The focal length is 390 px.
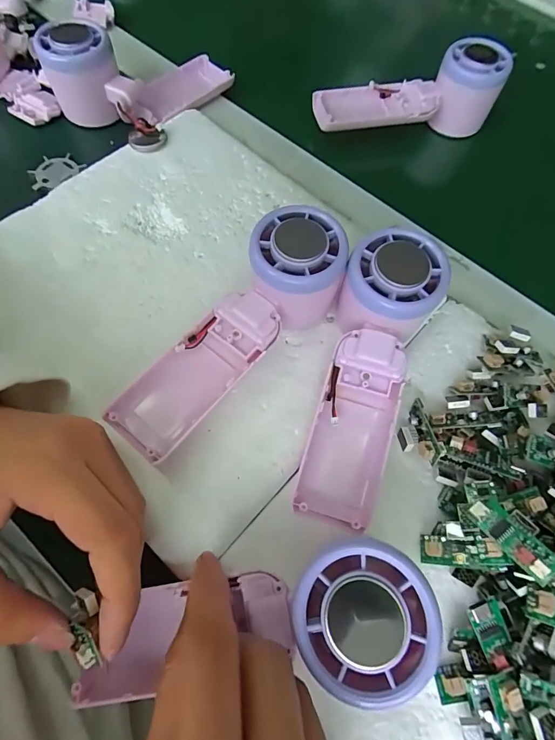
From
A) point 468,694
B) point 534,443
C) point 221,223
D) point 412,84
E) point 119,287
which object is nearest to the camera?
point 468,694

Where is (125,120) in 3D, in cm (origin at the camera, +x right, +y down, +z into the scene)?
(-12.8, -21.0, 32.7)

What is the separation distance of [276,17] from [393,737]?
91.5cm

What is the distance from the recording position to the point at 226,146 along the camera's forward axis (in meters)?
0.317

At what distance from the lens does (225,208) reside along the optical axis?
29.3 cm

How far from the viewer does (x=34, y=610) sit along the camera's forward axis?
151 millimetres

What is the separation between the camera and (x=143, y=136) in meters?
0.314

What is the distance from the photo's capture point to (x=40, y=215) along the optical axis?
27.9cm

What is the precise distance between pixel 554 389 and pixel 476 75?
26.7 cm

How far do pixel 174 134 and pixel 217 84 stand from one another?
0.255ft

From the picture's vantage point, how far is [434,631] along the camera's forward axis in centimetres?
14.4

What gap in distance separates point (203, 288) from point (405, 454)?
0.558 ft

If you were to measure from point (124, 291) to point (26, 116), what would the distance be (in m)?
0.201

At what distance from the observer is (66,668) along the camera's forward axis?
25.6 cm

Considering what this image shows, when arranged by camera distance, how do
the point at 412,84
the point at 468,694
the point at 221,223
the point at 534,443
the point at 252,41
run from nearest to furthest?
the point at 468,694 → the point at 534,443 → the point at 221,223 → the point at 412,84 → the point at 252,41

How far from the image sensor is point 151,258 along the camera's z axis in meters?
0.273

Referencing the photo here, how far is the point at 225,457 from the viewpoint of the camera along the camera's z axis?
0.221 m

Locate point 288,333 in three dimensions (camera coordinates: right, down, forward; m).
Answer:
(0.007, -0.024, 0.255)

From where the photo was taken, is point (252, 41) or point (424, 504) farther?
point (252, 41)

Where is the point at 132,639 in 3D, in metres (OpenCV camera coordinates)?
(-0.072, 0.133, 0.192)

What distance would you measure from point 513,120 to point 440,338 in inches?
21.58

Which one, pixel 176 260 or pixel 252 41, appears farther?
pixel 252 41

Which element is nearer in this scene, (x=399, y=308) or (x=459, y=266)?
(x=399, y=308)
